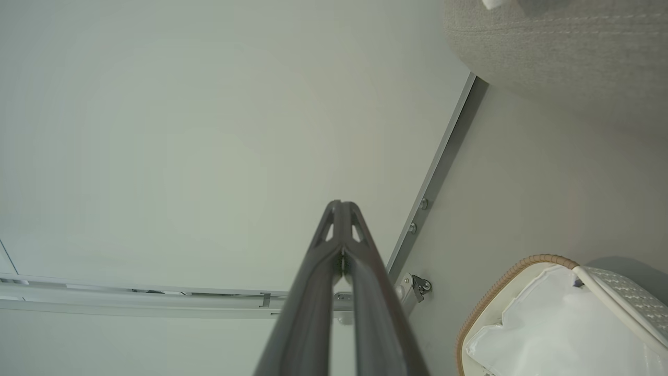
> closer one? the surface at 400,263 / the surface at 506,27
The surface at 506,27.
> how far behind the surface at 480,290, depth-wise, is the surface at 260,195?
10.7cm.
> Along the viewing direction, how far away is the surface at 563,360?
35.7cm.
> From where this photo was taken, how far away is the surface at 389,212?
79.1cm.
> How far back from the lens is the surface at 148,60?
51.6cm.
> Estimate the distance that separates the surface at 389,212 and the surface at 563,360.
49.9cm.
